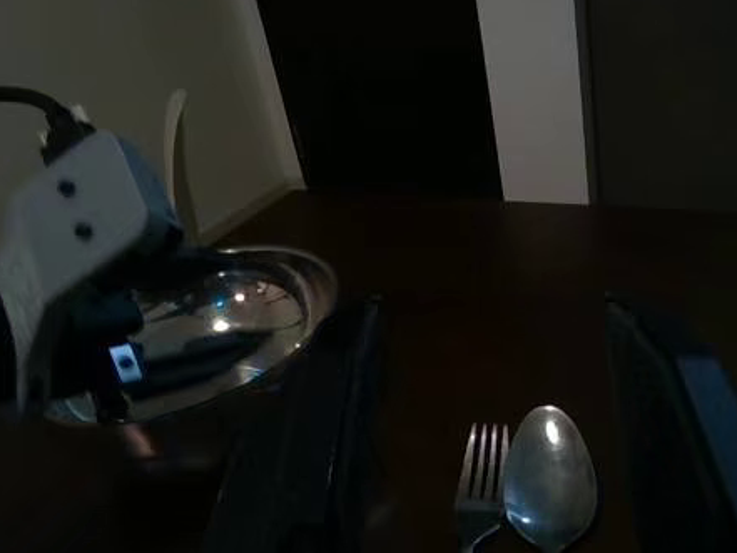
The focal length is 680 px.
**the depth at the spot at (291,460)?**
72 millimetres

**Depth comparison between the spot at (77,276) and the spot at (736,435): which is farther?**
the spot at (77,276)

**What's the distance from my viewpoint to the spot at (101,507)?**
351 millimetres

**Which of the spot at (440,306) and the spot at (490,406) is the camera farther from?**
the spot at (440,306)

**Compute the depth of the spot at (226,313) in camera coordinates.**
401 millimetres

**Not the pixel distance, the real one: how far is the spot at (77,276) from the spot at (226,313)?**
155 millimetres

